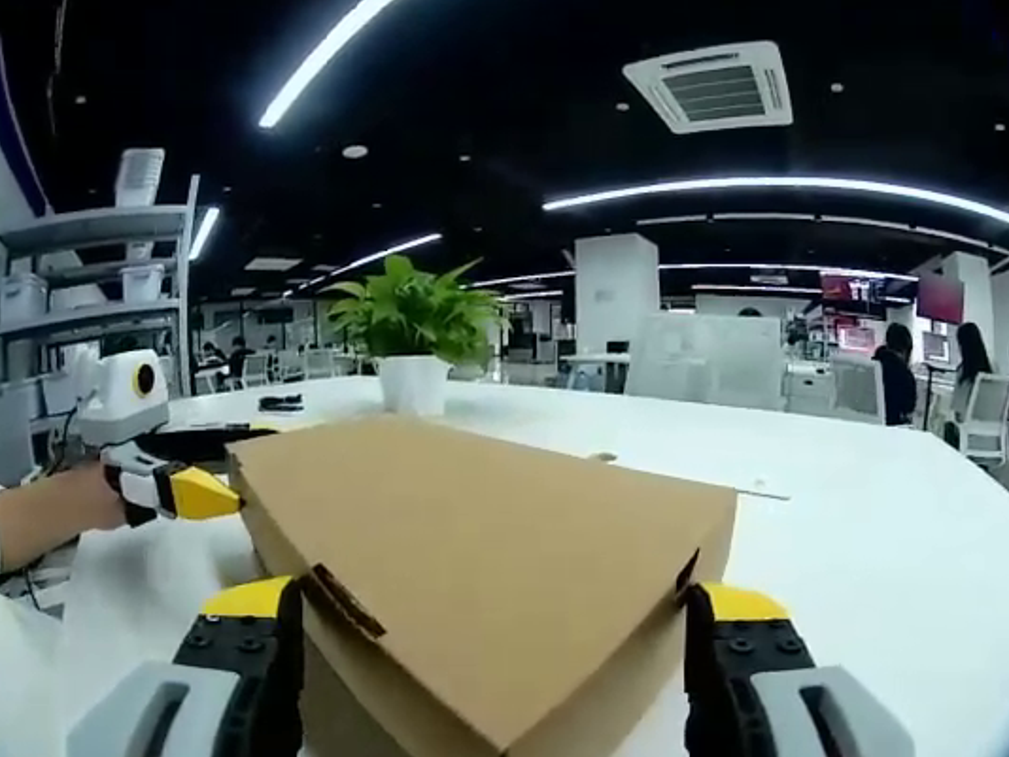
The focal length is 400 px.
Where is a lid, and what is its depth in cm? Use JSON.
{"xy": [499, 563], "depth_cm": 11.4}
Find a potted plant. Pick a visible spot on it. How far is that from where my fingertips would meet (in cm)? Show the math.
Where the fingertips would meet: pixel (511, 570), depth ≈ 12.8 cm
Potted plant: pixel (412, 318), depth ≈ 75.5 cm
Ahead = object depth - fingertip depth = 75.5 - 12.8 = 62.7 cm
Right of the fingertips ≈ -13.8 cm
Down from the fingertips ≈ -23.2 cm
Distance = √(ahead² + right² + down²) = √(62.7² + (-13.8)² + (-23.2)²) = 68.3 cm
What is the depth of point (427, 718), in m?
0.066
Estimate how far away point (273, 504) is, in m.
0.158
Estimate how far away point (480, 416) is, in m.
0.835
